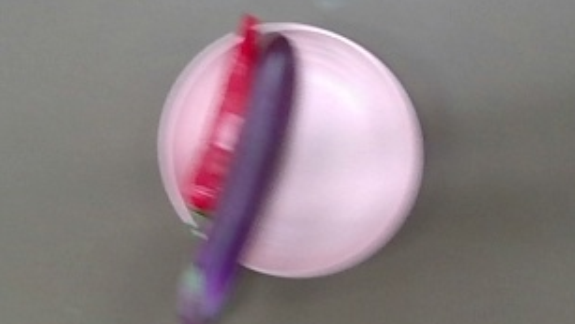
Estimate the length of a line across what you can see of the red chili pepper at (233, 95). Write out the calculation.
True span ≈ 15.5 cm
Endpoints: (195, 212), (258, 24)
Apparent span = sqrt((258 - 195)^2 + (212 - 24)^2) = 198 px
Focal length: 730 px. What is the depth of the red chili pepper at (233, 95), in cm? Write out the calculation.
Depth = focal length * true span / apparent span = 730 * 15.5 / 198 = 57.1 cm
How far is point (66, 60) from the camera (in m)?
0.591
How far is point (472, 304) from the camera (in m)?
0.583
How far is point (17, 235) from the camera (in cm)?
61.1
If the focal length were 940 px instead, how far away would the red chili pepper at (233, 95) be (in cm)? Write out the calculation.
Depth = focal length * true span / apparent span = 940 * 15.5 / 198 = 73.6 cm
